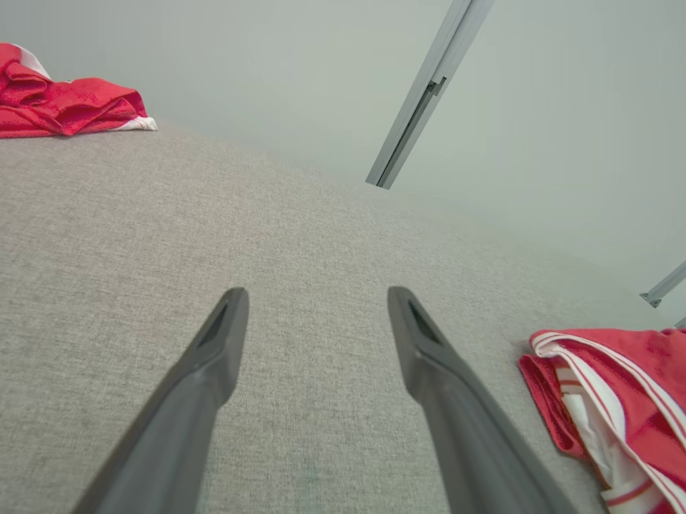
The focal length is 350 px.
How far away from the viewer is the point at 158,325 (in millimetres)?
172

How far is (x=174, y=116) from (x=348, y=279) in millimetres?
556

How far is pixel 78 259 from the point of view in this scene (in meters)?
0.181

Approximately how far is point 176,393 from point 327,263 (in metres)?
0.202

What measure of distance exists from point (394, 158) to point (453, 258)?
18.07 inches

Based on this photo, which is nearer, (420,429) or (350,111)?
(420,429)

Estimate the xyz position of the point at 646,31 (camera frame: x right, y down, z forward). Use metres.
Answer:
(0.581, -0.431, 0.657)

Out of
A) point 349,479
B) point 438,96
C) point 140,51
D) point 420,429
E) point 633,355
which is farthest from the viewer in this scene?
point 438,96

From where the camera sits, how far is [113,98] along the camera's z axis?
29.2 centimetres

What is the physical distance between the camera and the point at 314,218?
0.312 metres

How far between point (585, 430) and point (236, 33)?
67.6 centimetres

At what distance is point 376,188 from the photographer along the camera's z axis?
46.5cm

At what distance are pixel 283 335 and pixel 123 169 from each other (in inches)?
7.28

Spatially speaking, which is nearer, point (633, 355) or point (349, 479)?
point (349, 479)

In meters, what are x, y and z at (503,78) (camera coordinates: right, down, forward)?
(0.311, -0.349, 0.684)

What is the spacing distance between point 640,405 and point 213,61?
2.292ft

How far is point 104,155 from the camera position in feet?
0.868

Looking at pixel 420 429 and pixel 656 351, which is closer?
pixel 420 429

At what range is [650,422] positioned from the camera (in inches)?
9.31

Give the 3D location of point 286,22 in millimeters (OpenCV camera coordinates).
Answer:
(-95, -392, 566)

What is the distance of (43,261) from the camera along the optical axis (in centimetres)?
17.1

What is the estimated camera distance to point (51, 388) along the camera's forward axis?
133 mm

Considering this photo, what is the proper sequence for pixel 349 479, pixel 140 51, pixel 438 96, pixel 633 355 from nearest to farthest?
1. pixel 349 479
2. pixel 633 355
3. pixel 140 51
4. pixel 438 96
